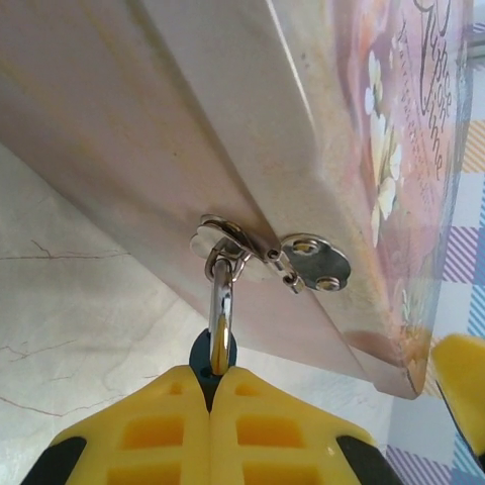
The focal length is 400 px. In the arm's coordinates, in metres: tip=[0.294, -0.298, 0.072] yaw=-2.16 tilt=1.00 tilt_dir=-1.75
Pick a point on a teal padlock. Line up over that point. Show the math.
Teal padlock: at (214, 357)
Spot straight below the gripper: (65, 346)
Offset right in the picture ≈ 0.000 m
Offset up in the picture ≈ 0.009 m (measured parallel to the ground, though from here the point appears below the landing spot)
Picture right, in the arm's axes = (cos(yaw), sin(yaw)) = (cos(-2.16), sin(-2.16)) = (-0.556, -0.831)
Picture up, in the arm's axes = (-sin(yaw), cos(yaw)) = (0.831, -0.556)
Move = offset right × picture right + offset up × picture up = 0.000 × (-0.556, -0.831) + 0.009 × (0.831, -0.556) = (0.007, -0.005) m
New position = tip + move = (0.294, -0.298) + (0.007, -0.005) = (0.301, -0.303) m
Distance to move = √(0.007² + (-0.005)²) = 0.009 m
Lined up before the move (within 0.02 m)? 0.009 < 0.02, so yes
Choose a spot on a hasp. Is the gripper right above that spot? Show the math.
Hasp: at (237, 247)
Spot straight below the gripper: (65, 346)
Offset right in the picture ≈ 0.004 m
Offset up in the picture ≈ 0.035 m
Picture right, in the arm's axes = (cos(yaw), sin(yaw)) = (cos(-2.16), sin(-2.16)) = (-0.556, -0.831)
Picture up, in the arm's axes = (-sin(yaw), cos(yaw)) = (0.831, -0.556)
Move = offset right × picture right + offset up × picture up = 0.004 × (-0.556, -0.831) + 0.035 × (0.831, -0.556) = (0.027, -0.023) m
New position = tip + move = (0.294, -0.298) + (0.027, -0.023) = (0.321, -0.321) m
Distance to move = √(0.027² + (-0.023)²) = 0.035 m
Lined up (within 0.02 m)? 0.035 ≥ 0.02, so no
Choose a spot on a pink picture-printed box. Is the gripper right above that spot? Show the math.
Pink picture-printed box: at (193, 121)
Spot straight below the gripper: (65, 346)
Offset right in the picture ≈ -0.022 m (measured parallel to the ground, though from here the point appears right of the landing spot)
Offset up in the picture ≈ 0.058 m
Picture right, in the arm's axes = (cos(yaw), sin(yaw)) = (cos(-2.16), sin(-2.16)) = (-0.556, -0.831)
Picture up, in the arm's axes = (-sin(yaw), cos(yaw)) = (0.831, -0.556)
Move = offset right × picture right + offset up × picture up = -0.022 × (-0.556, -0.831) + 0.058 × (0.831, -0.556) = (0.060, -0.014) m
New position = tip + move = (0.294, -0.298) + (0.060, -0.014) = (0.354, -0.312) m
Distance to move = √(0.060² + (-0.014)²) = 0.062 m
Lined up (within 0.02 m)? 0.062 ≥ 0.02, so no
